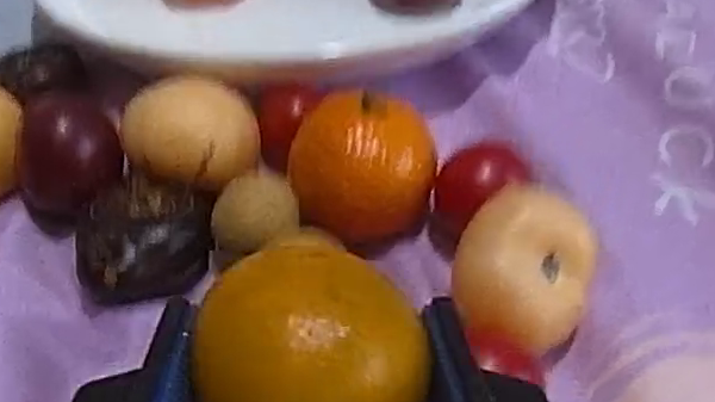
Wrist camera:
1. If I put my fingers on the left side of the dark wrinkled fruit @ column 142, row 239, from the camera's view, are they between the dark wrinkled fruit @ column 142, row 239 and the tangerine @ column 361, row 164?
No.
2. To line the tangerine @ column 361, row 164 up vertically with the dark wrinkled fruit @ column 142, row 239 in the picture, must the tangerine @ column 361, row 164 slide to the right?
No.
3. Ranking the objects by how close they appear to the image's bottom edge, closest first, does the dark wrinkled fruit @ column 142, row 239 rank above the tangerine @ column 361, row 164?
Yes.
